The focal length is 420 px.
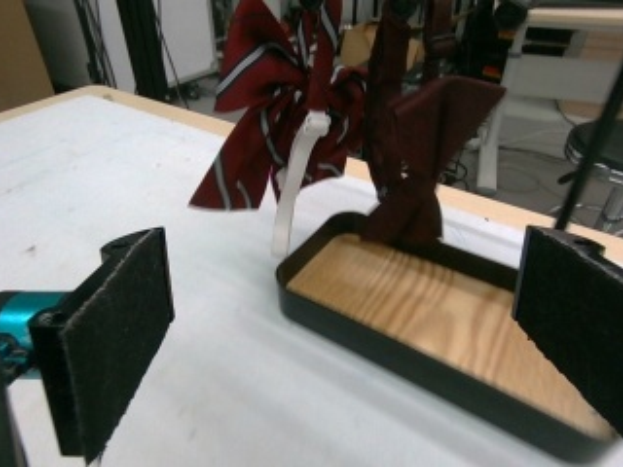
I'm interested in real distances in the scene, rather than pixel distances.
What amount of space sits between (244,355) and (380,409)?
86 millimetres

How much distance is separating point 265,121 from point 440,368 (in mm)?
174

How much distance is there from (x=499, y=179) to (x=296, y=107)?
1.649 metres

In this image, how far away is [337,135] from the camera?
25.7cm

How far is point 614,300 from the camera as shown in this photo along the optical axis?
7.2 cm

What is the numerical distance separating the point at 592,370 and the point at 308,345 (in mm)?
199

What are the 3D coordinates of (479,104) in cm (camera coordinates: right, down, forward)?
(8.4, -6.5, 21.4)

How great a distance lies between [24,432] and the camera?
0.216 m

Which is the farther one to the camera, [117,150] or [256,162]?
[117,150]

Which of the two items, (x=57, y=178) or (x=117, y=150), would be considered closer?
(x=57, y=178)

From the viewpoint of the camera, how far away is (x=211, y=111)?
226.0 cm

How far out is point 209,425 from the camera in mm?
222

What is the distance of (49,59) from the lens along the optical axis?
7.073 ft

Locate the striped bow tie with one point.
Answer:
(275, 107)

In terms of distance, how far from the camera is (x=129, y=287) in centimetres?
7.6

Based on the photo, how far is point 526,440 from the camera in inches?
8.41

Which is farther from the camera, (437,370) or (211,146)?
(211,146)

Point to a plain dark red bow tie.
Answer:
[415, 146]

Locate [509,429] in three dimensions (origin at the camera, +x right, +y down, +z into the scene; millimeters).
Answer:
(100, 99, 216)
